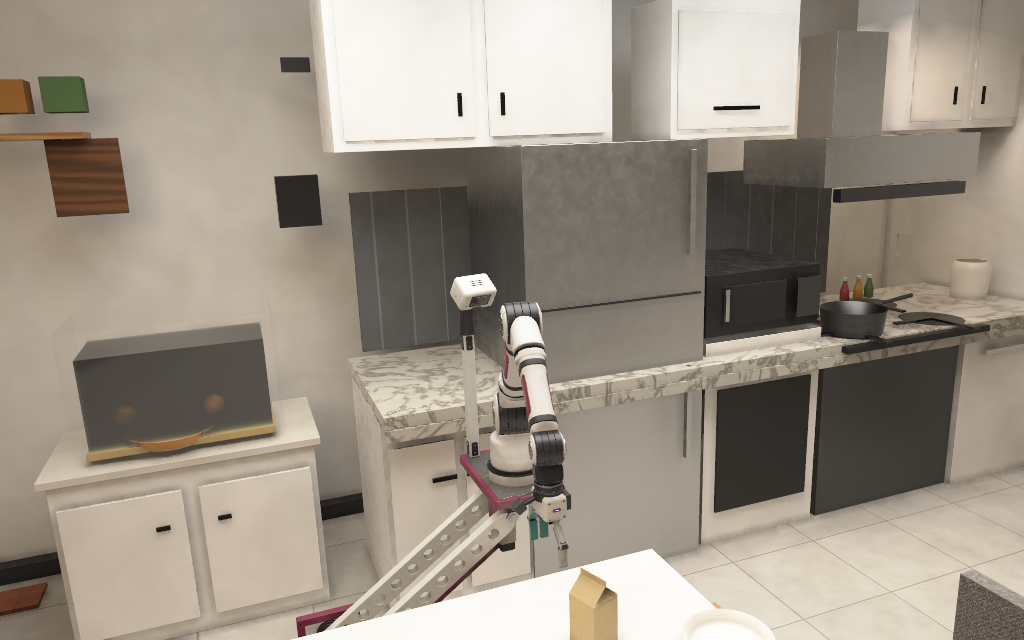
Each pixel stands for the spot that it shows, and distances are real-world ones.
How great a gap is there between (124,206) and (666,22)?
2.408 m

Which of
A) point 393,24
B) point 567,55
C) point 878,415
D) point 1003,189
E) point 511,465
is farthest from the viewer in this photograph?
point 1003,189

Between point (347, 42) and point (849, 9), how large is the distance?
325.5 centimetres

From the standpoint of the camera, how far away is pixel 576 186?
112.17 inches

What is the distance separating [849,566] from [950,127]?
2.310 meters

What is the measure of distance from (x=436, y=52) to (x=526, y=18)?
1.307 ft

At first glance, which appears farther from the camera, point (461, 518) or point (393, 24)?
point (393, 24)

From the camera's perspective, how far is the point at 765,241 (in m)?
4.179

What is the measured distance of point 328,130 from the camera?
2869 mm

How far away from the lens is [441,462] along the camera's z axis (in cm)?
288.1

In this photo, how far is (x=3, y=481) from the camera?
131.68 inches

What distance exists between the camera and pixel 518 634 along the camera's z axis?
5.748 feet

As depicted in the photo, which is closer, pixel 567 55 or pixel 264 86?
pixel 567 55

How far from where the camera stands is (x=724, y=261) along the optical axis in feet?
11.687

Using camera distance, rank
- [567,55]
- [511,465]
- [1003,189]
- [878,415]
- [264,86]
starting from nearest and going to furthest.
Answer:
[511,465], [567,55], [264,86], [878,415], [1003,189]

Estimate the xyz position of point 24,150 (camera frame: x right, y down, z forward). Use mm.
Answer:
(-2052, -714, 3117)

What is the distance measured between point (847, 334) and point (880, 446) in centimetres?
71.6

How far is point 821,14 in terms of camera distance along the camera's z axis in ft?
14.368

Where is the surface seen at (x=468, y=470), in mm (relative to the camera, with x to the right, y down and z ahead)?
(-131, 452, 2226)

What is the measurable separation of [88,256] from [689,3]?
2.854 metres

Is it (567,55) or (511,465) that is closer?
(511,465)

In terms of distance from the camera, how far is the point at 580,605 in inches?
65.35

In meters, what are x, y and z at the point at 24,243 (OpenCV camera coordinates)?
(-2.097, -0.329, 3.185)
